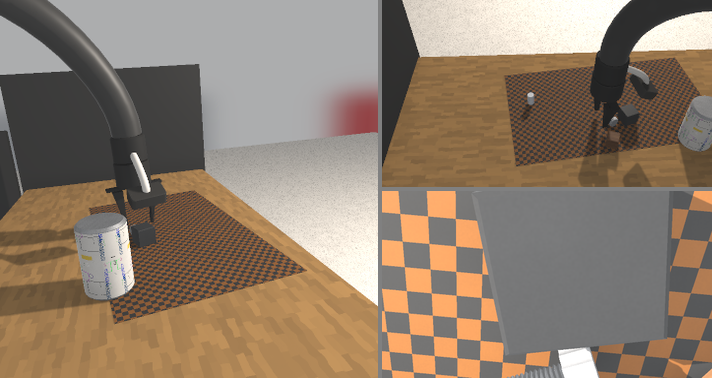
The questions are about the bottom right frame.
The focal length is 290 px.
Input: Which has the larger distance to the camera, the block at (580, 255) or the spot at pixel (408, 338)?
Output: The spot at pixel (408, 338) lies farther out.
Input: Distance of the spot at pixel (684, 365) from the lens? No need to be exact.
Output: 11 centimeters from the camera.
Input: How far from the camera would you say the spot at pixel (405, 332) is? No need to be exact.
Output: 10 centimeters, roughly.
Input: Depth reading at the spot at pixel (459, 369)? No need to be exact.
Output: Around 11 centimeters.
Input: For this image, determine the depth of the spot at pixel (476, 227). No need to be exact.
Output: The depth is 9 centimeters.
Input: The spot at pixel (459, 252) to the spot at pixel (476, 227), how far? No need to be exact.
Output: I get 1 centimeter.
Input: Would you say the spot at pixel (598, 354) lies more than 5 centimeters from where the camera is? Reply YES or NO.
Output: YES.
